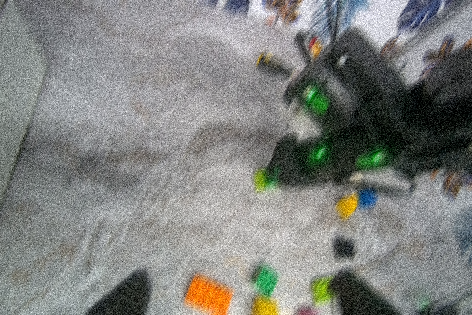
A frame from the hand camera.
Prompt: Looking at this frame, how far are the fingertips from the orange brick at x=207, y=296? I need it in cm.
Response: 22.7

